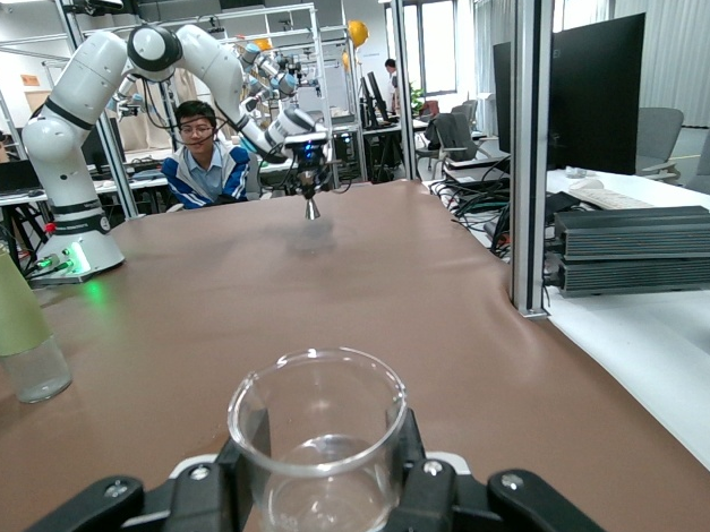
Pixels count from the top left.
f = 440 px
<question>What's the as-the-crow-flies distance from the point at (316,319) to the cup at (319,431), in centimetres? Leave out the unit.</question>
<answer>61.9</answer>
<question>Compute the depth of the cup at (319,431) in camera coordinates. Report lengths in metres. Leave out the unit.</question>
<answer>0.161</answer>
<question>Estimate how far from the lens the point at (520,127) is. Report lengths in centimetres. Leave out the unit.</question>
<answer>60.1</answer>
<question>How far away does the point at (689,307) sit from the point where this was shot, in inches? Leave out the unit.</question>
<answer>26.9</answer>
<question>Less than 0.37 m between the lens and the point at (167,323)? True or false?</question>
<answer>False.</answer>
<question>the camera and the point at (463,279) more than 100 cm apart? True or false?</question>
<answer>False.</answer>
